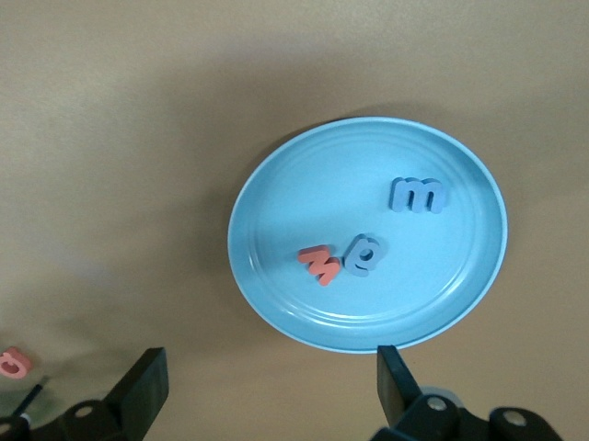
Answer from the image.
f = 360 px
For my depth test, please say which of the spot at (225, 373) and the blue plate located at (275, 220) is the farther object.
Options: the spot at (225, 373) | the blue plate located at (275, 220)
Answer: the spot at (225, 373)
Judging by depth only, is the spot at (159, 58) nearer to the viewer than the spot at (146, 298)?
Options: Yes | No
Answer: Yes
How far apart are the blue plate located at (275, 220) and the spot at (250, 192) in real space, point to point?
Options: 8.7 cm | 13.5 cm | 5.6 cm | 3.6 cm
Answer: 3.6 cm
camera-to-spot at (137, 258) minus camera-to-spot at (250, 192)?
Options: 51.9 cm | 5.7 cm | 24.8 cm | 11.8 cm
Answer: 5.7 cm
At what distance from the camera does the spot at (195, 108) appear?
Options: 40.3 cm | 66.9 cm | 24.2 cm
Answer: 24.2 cm
